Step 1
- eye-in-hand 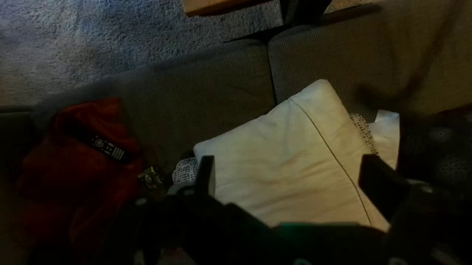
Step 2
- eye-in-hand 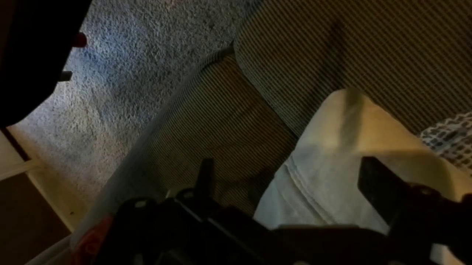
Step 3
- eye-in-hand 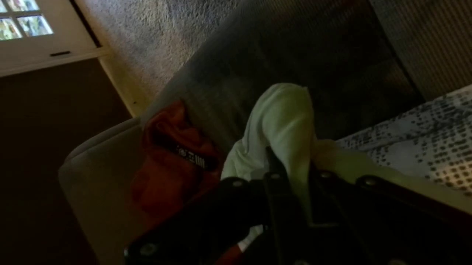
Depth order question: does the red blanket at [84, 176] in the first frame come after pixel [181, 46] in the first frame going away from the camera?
no
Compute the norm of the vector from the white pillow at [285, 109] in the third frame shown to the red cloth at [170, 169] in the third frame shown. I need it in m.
That's roughly 0.70 m.
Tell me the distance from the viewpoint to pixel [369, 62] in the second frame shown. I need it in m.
Approximately 0.34 m.
